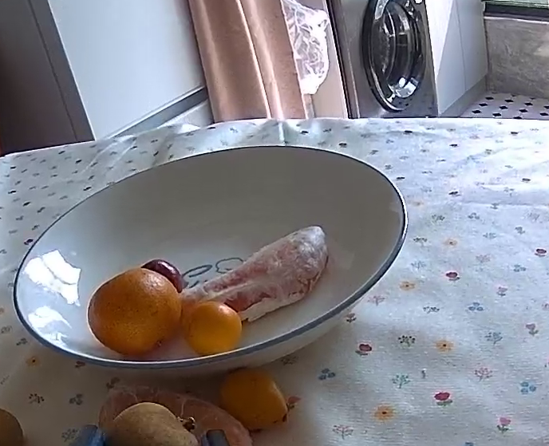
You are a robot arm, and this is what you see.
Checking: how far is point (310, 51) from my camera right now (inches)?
about 59.8 inches

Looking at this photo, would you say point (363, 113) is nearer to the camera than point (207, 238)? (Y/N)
N

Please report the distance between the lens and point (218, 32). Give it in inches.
about 49.5 inches

